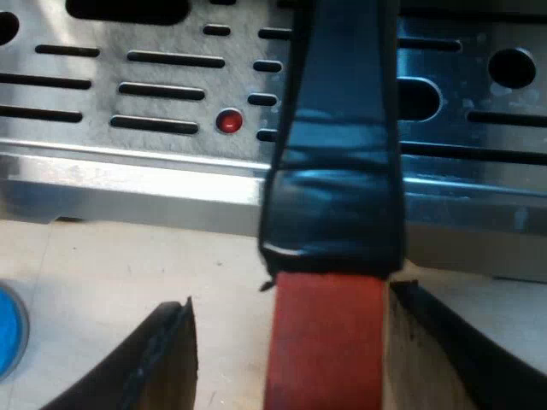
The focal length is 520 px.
The red float button @ (228, 120) measures one centimetre across.
The direct distance between the red float button @ (228, 120) and the blue tamper @ (7, 329) works out to fourteen centimetres.
In camera coordinates, the blue tamper @ (7, 329) has a depth of twenty-four centimetres.
